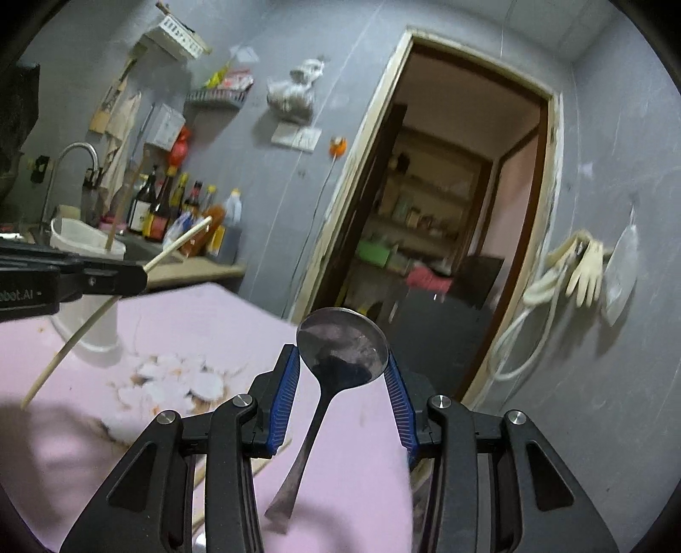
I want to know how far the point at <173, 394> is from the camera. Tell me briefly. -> Somewhere near 219 millimetres.
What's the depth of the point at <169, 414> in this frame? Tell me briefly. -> 65 millimetres or so.
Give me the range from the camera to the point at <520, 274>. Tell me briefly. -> About 780 millimetres from the camera.
